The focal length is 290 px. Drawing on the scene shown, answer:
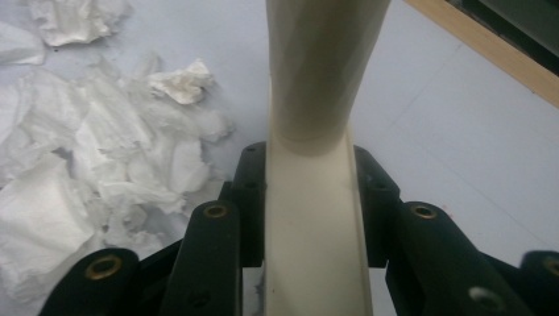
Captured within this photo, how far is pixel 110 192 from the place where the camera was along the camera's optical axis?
0.488 feet

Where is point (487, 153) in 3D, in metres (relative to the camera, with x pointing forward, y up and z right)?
(0.220, 0.004, 0.162)

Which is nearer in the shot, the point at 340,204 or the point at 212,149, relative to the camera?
the point at 340,204

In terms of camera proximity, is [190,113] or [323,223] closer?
[323,223]

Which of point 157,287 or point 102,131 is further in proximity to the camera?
point 102,131

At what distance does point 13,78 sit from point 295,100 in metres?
0.185

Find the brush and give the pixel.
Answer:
[317,79]

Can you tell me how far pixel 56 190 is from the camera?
0.144 metres

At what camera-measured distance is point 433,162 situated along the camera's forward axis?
0.205 m

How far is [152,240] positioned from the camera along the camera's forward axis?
0.142m

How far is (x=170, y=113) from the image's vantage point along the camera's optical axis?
0.584 ft

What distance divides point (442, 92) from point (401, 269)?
0.224 metres

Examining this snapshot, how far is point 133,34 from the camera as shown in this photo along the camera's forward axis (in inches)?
7.92

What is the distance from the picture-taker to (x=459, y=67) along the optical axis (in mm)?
264

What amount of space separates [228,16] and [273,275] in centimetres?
21.7

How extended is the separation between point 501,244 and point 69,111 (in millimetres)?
280

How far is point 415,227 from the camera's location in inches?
2.64

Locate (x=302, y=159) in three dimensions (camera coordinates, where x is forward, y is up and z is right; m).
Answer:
(0.095, 0.000, 0.008)
